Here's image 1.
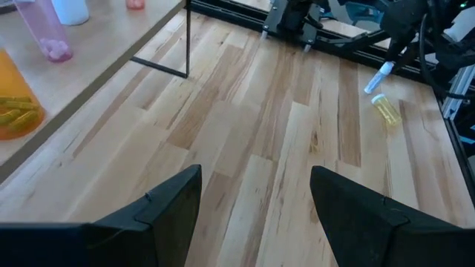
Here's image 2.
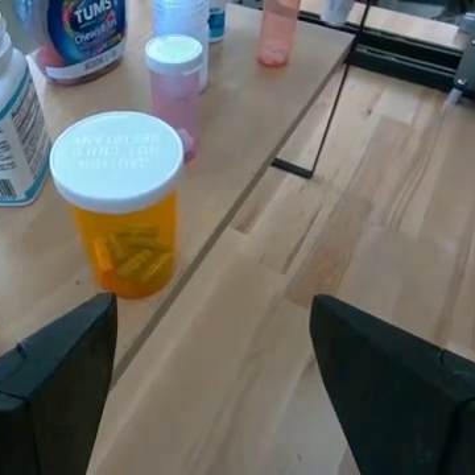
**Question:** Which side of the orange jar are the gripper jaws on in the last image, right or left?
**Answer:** right

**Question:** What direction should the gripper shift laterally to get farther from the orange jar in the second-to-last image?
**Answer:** right

